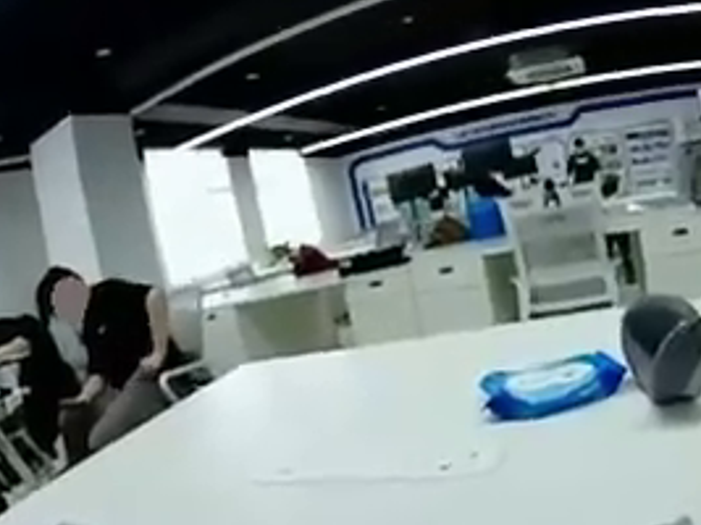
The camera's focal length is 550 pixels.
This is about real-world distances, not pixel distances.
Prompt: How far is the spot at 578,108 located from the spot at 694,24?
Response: approx. 1.69 metres

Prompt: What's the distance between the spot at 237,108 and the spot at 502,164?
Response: approx. 2.92 metres

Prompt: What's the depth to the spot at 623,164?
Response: approx. 5.54 metres

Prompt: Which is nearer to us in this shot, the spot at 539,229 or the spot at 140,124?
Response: the spot at 539,229

